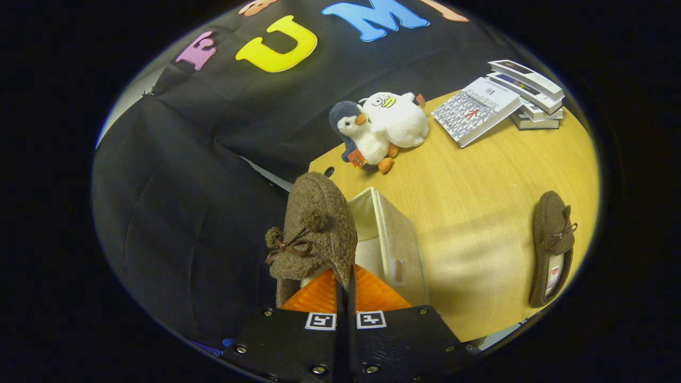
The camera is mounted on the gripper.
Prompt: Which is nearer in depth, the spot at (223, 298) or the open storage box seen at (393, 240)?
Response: The open storage box seen at (393, 240)

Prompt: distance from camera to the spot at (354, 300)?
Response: Approximately 87 mm

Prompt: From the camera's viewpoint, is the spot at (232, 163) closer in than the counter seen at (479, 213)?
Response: No

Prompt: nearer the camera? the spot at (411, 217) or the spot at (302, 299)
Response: The spot at (302, 299)

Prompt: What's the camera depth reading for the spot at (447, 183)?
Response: Approximately 346 mm

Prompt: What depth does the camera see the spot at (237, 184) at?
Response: Approximately 794 mm

